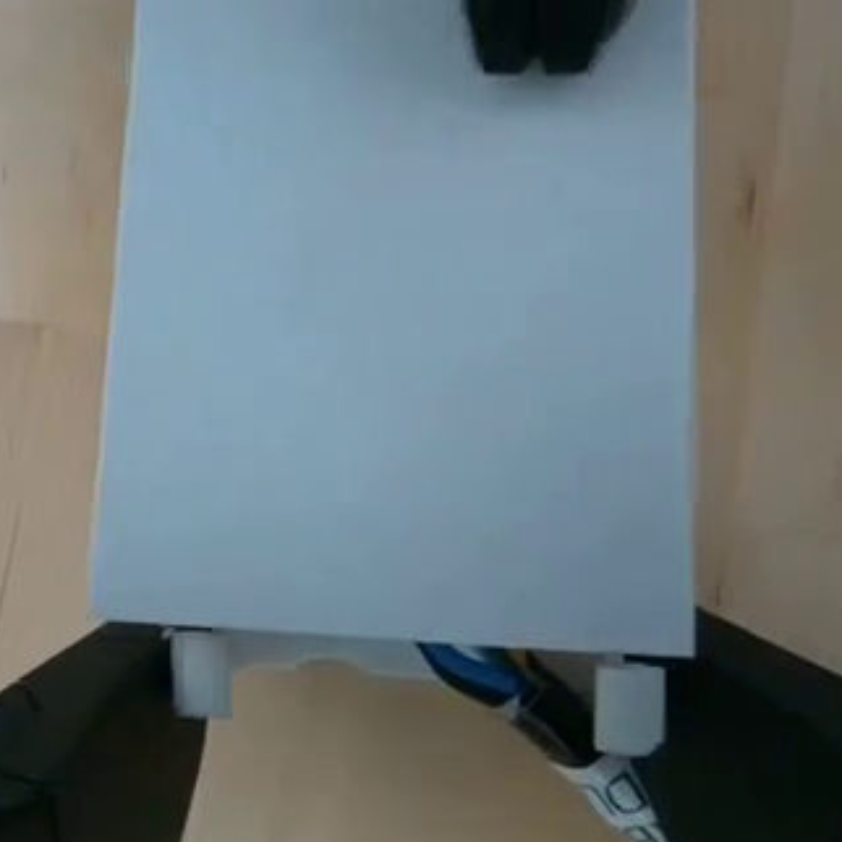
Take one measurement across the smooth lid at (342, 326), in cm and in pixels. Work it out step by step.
True span ≈ 5.4 cm
Edge pixels: (113, 326), (691, 326)
Span in pixels = 691 − 113 = 578 px
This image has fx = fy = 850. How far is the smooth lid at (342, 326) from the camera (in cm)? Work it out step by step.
Distance from the camera = focal length × true span / span in pixels = 850 × 5.4 / 578 = 7.9 cm
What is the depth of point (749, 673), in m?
0.08
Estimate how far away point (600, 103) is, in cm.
7.8
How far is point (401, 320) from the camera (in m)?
0.08
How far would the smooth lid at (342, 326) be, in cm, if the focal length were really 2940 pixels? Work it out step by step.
Distance from the camera = focal length × true span / span in pixels = 2940 × 5.4 / 578 = 27.5 cm
